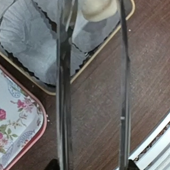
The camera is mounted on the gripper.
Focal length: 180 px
Should the hand be moved left or right to match up with the tan tin at (130,1)?
=> Right
Teleop check — nudging the hand 6 in forward, would it still be short of the tan tin at (130,1)?
=> No
For alignment with the tan tin at (130,1), how much vertical motion in the tool frame does the gripper need?
=> Up: 3.4 in
